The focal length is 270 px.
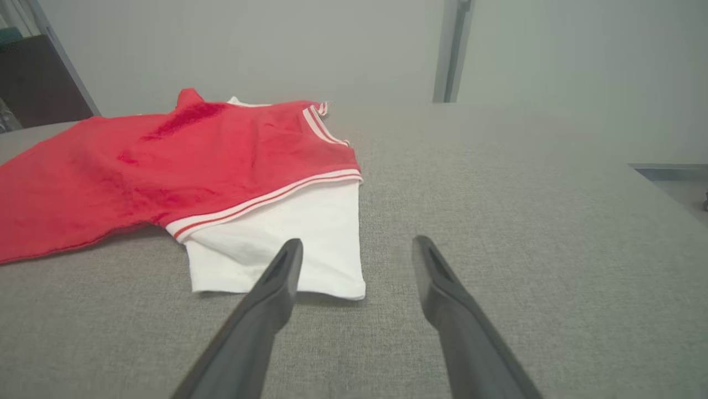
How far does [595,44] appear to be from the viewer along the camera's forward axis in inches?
25.96

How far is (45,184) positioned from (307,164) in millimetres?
286

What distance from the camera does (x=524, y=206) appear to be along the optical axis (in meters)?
0.23

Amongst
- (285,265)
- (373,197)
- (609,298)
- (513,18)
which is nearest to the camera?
(285,265)

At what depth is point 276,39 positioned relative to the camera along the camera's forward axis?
0.64 m

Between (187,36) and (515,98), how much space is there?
2.814 feet

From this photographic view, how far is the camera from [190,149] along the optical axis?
1.008 feet

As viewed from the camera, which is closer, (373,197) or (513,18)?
(373,197)

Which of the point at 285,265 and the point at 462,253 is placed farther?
the point at 462,253

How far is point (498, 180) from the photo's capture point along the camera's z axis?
259mm

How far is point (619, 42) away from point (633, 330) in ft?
2.84

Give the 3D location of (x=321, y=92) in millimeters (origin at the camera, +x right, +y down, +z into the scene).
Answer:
(-82, -280, 723)

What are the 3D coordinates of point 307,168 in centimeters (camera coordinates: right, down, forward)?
(-4.2, -2.8, 25.4)

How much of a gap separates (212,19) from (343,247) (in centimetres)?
68.2

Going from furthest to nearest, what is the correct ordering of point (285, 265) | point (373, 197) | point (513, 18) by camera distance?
point (513, 18), point (373, 197), point (285, 265)

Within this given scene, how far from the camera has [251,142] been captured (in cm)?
30.7

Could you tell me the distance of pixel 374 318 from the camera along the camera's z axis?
0.16 m

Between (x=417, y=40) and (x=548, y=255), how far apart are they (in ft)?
2.05

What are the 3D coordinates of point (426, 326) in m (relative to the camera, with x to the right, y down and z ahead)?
(0.043, 0.075, 0.159)

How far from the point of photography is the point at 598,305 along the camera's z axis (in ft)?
0.53

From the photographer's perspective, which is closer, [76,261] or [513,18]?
[76,261]

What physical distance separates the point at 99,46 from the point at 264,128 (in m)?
0.68

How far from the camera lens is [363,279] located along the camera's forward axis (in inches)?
7.20
